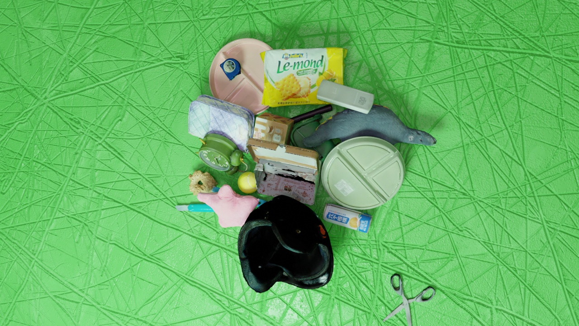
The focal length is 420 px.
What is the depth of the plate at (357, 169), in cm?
113.1
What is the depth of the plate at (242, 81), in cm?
123.4
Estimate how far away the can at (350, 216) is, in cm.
118.2
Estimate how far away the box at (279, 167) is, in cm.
110.4
